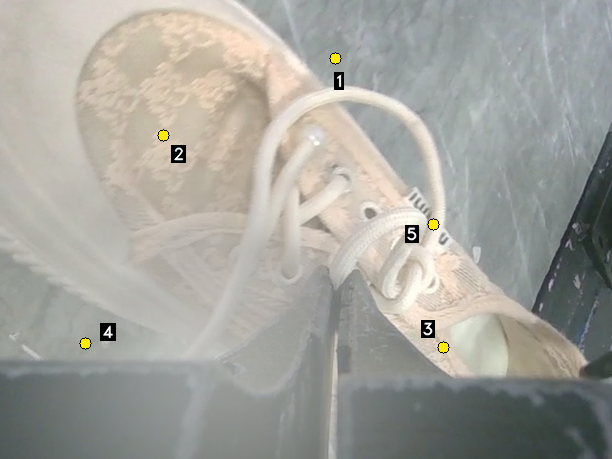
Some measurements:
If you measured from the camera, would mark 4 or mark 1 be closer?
mark 4
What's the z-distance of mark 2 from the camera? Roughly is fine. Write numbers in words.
fourteen centimetres
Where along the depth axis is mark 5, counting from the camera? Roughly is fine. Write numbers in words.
seventeen centimetres
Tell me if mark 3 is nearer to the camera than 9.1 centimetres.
nope
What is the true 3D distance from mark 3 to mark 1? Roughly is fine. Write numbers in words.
thirteen centimetres
